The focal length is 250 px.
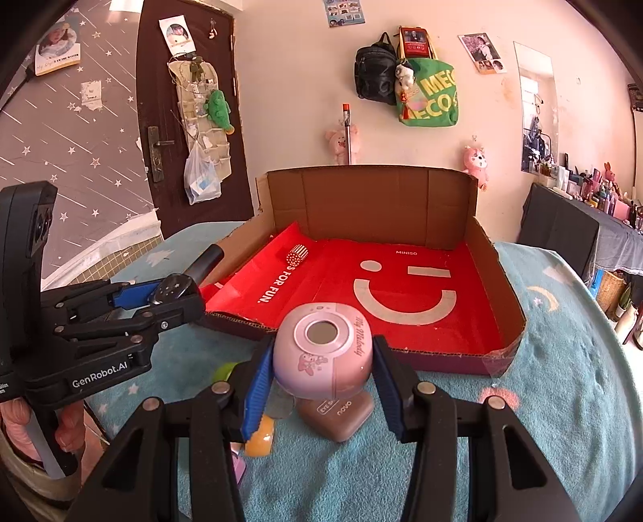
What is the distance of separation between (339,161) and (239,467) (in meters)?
1.36

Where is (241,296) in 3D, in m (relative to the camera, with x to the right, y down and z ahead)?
(-0.104, 0.024, 0.305)

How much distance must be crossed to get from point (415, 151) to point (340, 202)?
1071 millimetres

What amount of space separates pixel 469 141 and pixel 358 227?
3.874 ft

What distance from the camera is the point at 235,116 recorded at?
48.23 inches

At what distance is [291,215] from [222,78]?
132.6cm

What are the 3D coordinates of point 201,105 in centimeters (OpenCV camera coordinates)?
(-61.4, -88.4, 90.7)

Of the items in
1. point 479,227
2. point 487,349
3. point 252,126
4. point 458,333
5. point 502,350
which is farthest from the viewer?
point 252,126

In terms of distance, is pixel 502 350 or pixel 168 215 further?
pixel 168 215

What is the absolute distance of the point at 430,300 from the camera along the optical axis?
28.2cm

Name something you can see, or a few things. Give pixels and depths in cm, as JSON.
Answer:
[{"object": "box", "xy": [370, 201], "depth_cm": 38.3}, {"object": "brown case", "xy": [336, 412], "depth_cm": 16.3}]

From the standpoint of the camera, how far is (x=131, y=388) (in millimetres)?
191

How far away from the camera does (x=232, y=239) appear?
35.0cm

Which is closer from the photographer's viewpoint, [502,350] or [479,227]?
[502,350]

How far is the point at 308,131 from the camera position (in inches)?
49.39

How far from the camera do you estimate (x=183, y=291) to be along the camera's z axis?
14.6 cm

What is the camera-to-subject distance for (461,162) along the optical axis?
1.11 metres

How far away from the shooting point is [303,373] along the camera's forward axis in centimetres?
9.2
